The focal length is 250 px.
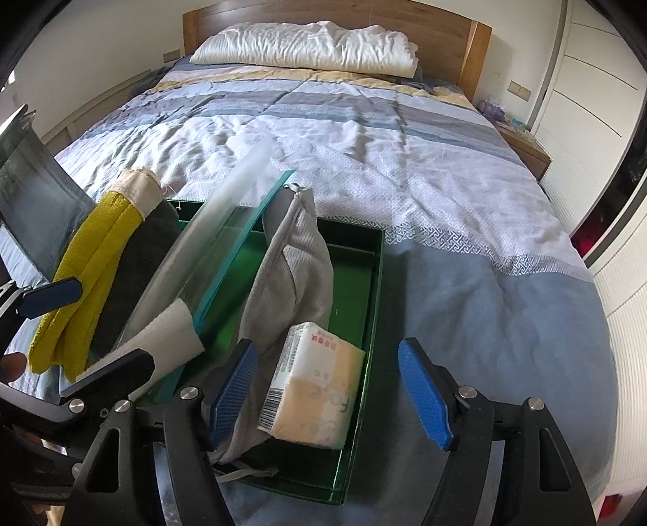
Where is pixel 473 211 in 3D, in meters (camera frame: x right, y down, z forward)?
(0.206, -0.074, 0.307)

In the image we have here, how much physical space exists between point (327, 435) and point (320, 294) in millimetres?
94

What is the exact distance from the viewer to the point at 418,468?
0.423 feet

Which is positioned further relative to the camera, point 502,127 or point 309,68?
point 502,127

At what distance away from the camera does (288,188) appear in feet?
0.772

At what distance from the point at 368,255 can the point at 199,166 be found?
29.0 centimetres

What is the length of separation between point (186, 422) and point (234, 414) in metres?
0.024

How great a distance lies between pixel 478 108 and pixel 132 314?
172.9cm

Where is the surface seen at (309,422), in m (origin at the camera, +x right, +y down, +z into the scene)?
(-0.008, 0.088, 0.122)

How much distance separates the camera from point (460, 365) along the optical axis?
180 mm

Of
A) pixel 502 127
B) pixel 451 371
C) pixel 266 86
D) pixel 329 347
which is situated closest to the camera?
pixel 329 347

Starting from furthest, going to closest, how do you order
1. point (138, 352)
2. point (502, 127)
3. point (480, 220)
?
point (502, 127) → point (480, 220) → point (138, 352)

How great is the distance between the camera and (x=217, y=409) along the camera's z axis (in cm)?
6.8

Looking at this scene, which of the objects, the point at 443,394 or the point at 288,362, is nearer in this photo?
the point at 443,394

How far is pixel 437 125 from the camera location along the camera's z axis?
0.527 meters

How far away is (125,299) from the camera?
0.516 ft

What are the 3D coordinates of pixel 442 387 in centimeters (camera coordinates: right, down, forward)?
(4.2, 4.3, 7.5)

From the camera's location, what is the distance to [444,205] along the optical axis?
305 millimetres

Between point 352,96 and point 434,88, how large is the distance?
0.520m

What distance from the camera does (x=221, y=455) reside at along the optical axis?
0.374 feet

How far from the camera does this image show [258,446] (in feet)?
0.455

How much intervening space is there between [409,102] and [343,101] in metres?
0.232
